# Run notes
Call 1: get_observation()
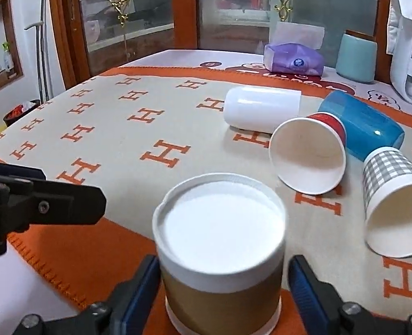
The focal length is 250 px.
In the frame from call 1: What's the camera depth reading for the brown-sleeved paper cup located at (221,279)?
3.0 inches.

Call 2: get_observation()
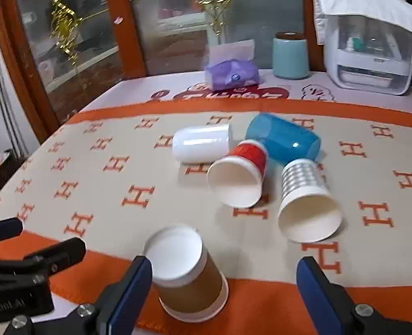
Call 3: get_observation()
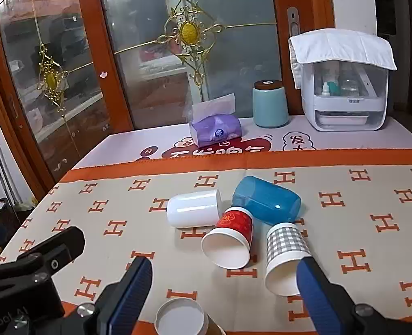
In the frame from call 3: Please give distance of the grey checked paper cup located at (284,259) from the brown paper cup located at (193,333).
5.3 inches.

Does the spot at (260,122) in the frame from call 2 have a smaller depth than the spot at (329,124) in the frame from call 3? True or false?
True.

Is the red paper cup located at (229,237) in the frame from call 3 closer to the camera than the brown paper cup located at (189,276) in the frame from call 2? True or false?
False.

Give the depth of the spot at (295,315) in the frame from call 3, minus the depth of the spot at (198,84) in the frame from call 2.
-18.7 inches.

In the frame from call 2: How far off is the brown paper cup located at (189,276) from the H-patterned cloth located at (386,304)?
8.2 inches.

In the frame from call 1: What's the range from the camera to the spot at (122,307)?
2.9 inches.

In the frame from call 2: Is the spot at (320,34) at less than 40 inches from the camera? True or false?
True.

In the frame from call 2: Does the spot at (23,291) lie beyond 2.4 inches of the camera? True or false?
True.

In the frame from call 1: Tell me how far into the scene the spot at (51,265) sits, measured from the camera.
6.6 inches.

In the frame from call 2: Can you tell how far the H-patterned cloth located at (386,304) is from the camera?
7.0 inches.

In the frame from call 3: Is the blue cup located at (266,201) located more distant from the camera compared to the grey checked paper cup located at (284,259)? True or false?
True.

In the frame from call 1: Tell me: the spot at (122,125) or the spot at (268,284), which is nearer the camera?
The spot at (268,284).

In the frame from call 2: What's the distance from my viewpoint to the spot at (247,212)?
12.4 inches.

